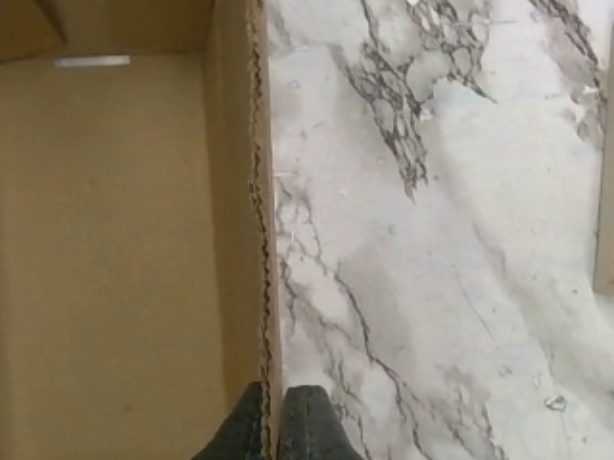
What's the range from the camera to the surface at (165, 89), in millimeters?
306
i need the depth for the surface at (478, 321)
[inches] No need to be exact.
12
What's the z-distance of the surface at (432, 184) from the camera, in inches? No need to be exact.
12
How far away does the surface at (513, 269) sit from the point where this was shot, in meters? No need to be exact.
0.31
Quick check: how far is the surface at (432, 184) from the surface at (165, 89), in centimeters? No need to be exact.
11
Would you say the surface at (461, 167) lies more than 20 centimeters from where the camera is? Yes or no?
Yes
